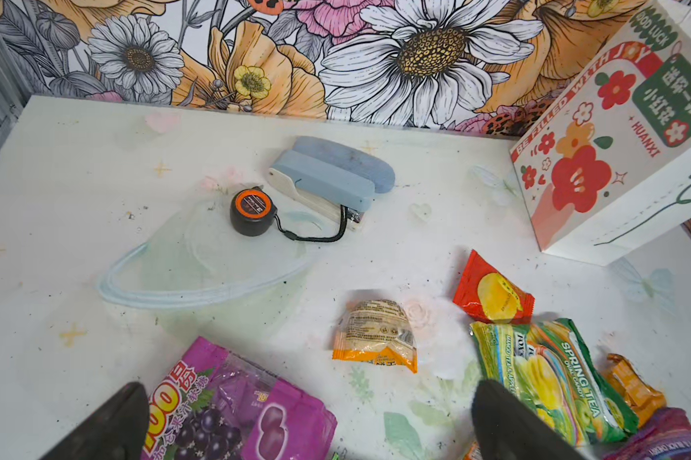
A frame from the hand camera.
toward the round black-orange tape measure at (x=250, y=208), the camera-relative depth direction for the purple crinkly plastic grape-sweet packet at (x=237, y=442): farther
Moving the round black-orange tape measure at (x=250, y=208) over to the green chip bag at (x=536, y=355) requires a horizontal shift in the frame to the right.
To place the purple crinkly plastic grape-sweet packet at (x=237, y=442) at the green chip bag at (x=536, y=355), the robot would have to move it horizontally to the right in the image.
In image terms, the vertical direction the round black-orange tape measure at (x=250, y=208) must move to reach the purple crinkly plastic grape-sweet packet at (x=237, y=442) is down.
